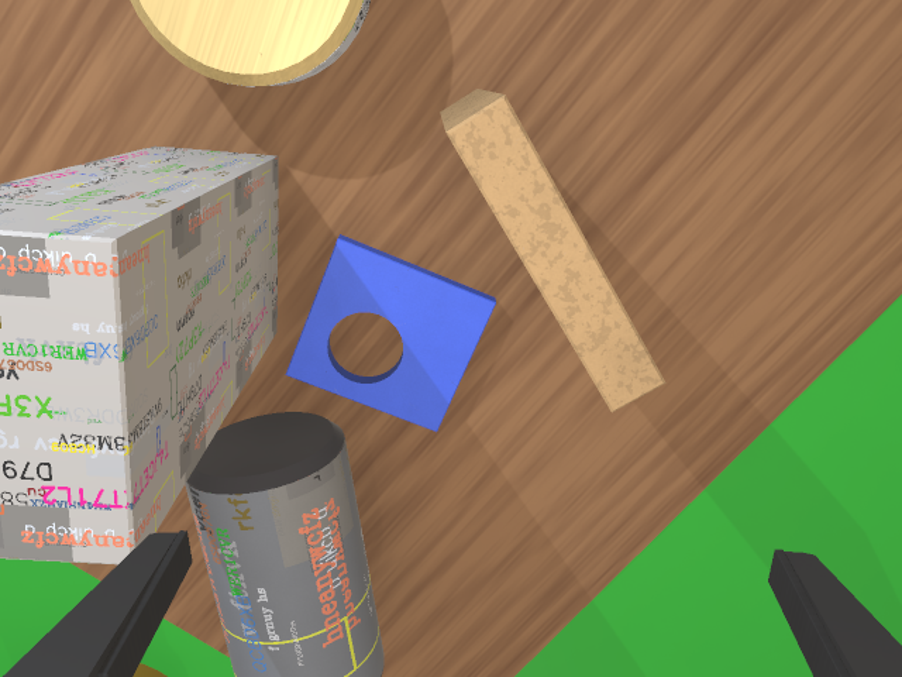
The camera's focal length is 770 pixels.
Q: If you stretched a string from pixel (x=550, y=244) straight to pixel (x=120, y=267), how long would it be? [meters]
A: 0.105
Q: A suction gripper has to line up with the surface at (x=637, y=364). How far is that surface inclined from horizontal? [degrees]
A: 0
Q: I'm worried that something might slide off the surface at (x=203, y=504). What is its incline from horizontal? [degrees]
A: 38
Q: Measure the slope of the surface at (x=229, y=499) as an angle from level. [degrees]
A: 14
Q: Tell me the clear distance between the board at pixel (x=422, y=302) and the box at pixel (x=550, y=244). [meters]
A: 0.020
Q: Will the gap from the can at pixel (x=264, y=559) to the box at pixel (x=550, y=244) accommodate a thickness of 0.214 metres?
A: No.
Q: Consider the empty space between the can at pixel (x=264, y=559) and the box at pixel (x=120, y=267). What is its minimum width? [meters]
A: 0.036
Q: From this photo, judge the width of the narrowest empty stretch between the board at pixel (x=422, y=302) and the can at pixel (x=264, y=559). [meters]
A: 0.011
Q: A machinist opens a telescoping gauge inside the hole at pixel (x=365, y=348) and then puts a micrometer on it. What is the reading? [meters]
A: 0.033
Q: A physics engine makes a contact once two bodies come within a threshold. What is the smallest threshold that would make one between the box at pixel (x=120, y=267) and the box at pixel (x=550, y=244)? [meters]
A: 0.067
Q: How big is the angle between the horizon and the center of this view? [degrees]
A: 71
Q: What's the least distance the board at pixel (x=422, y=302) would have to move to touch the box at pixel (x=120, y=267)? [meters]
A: 0.010
